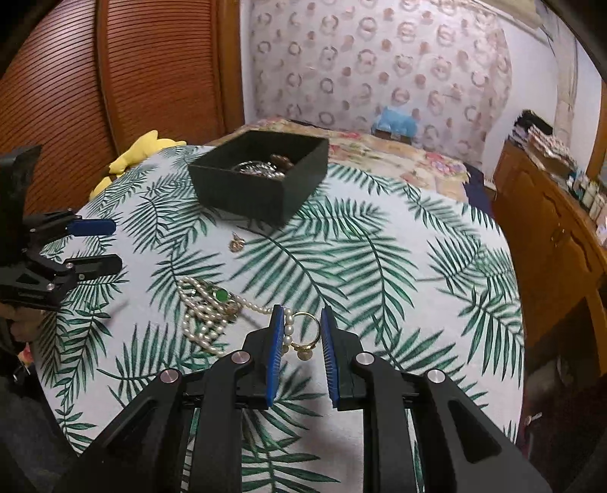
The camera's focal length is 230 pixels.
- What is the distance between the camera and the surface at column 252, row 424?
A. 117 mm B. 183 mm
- A
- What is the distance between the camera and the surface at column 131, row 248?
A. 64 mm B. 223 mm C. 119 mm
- B
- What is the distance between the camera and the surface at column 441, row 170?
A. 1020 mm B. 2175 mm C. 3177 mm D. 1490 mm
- A
